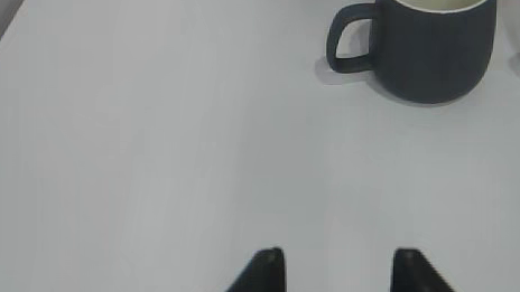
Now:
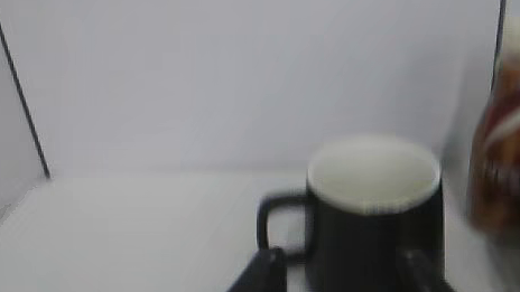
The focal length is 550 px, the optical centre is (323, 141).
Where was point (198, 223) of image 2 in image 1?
out of view
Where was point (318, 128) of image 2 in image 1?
out of view
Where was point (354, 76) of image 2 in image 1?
out of view
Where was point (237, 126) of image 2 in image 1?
out of view
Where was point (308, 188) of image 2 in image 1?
out of view
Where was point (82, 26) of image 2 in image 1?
out of view
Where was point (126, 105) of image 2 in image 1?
out of view
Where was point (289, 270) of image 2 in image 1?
out of view
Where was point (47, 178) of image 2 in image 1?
out of view
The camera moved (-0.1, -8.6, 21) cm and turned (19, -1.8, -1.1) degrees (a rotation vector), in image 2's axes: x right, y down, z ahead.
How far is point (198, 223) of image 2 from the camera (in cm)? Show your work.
Same point in image 1: out of view, so can't triangulate
Depth by eye ~ 42.8 cm
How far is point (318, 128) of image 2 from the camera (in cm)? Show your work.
Same point in image 1: out of view, so can't triangulate
Depth by eye ~ 47.5 cm
